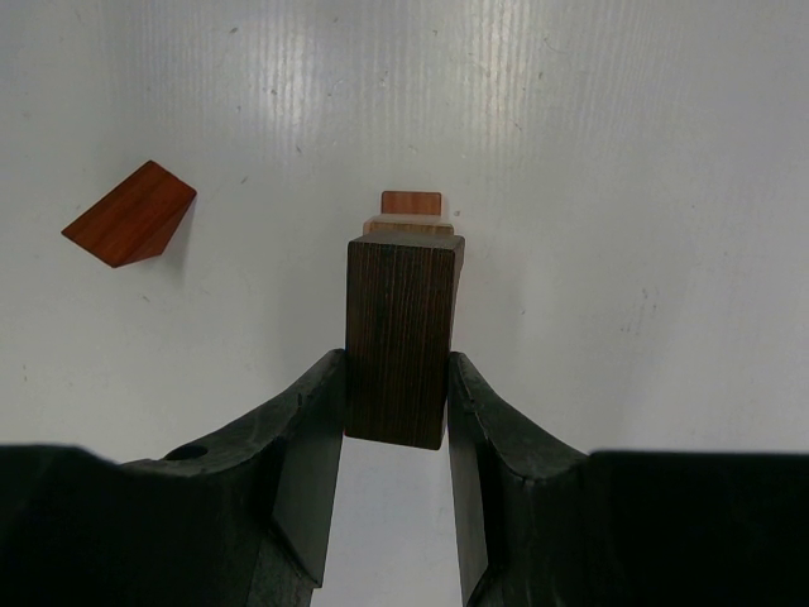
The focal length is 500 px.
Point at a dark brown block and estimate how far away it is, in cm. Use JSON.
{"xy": [402, 272], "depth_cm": 13.7}
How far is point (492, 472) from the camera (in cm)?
6.6
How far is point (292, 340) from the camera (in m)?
0.280
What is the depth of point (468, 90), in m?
0.245
